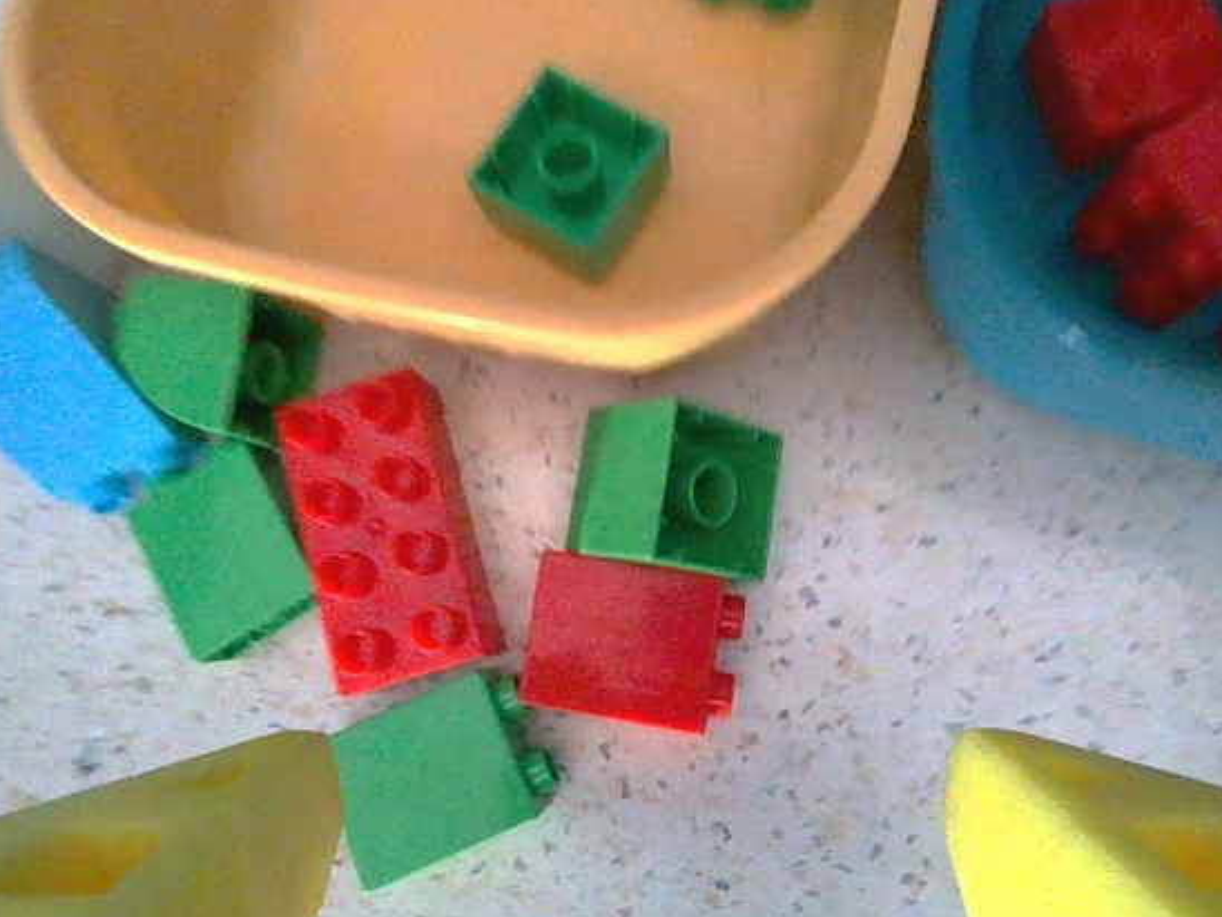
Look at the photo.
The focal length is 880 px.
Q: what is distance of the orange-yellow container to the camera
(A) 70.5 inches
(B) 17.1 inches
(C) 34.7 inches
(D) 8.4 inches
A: D
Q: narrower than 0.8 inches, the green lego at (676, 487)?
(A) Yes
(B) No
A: B
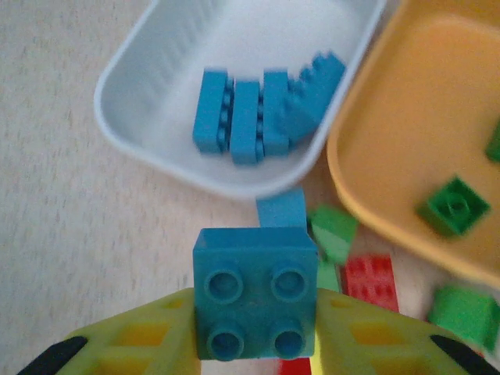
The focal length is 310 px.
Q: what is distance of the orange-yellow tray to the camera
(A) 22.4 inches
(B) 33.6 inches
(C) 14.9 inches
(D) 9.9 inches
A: D
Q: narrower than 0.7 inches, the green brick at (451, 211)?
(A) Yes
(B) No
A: B
